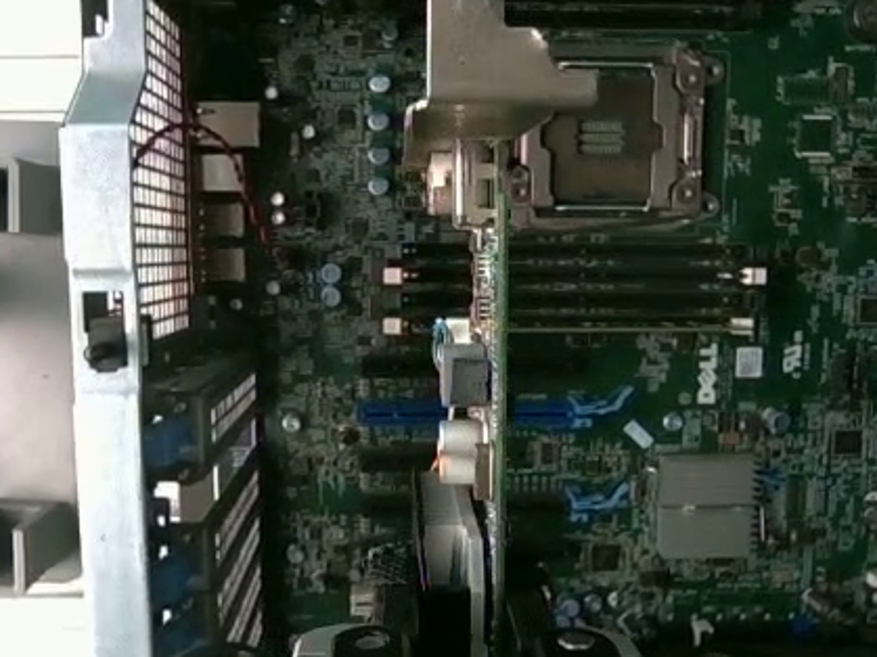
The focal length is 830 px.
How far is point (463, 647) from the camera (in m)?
0.132
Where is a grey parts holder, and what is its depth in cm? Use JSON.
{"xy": [3, 195], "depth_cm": 34.2}
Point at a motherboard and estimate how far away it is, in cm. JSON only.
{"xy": [704, 323], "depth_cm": 34.9}
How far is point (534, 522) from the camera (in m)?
0.362
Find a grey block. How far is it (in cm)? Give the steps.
Location: (11, 540)
Endpoints: (13, 501), (13, 593)
Apparent size = 593 − 501 = 92 px
Actual size ≈ 4.2 cm
Depth = focal length × actual size / apparent size = 830 × 4.2 / 92 = 37.9 cm
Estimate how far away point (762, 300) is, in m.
0.344
